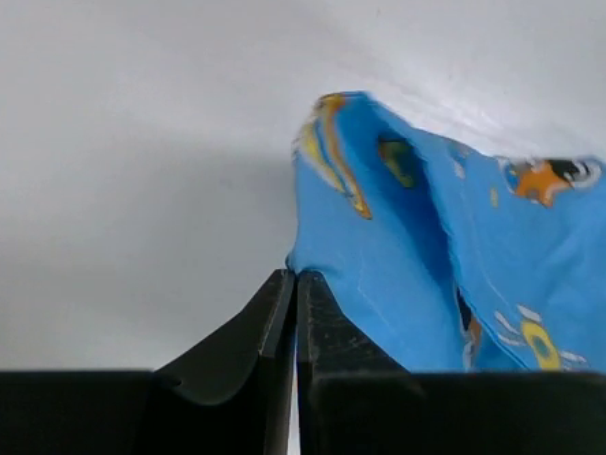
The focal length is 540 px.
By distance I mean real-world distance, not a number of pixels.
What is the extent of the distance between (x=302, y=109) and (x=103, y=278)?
16.5cm

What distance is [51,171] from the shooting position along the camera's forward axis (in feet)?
1.075

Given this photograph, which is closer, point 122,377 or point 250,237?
point 122,377

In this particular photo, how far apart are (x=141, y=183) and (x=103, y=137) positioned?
3.6 cm

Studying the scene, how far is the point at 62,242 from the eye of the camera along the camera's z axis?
332 millimetres

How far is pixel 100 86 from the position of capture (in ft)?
1.077

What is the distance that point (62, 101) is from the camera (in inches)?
12.82

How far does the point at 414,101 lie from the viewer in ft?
1.172

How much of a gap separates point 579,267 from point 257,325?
1.001ft

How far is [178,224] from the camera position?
34.1 centimetres

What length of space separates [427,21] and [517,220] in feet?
0.477

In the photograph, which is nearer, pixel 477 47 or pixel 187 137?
pixel 187 137

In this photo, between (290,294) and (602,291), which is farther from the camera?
(602,291)

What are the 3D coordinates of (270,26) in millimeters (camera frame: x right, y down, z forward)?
(-20, -128, 340)

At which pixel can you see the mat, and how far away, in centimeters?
[531,256], 33.1 centimeters

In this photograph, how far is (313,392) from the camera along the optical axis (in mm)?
34

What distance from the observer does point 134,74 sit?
0.330 m

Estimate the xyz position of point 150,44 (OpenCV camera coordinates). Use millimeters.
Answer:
(-94, -113, 330)
